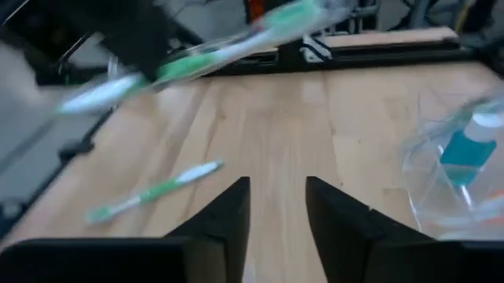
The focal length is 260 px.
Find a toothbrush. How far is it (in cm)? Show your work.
Pixel: (104, 213)
Edge pixels: (86, 221), (223, 163)
Span in pixels = √((223 − 86)² + (221 − 163)²) = 149 px
True span ≈ 19.1 cm
Distance from the camera = focal length × true span ÷ span in pixels = 260 × 19.1 ÷ 149 = 33.3 cm
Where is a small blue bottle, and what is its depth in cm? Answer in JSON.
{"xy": [471, 145], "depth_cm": 24.9}
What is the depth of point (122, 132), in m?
0.46
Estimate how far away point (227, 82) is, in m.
0.56
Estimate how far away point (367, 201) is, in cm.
29.5
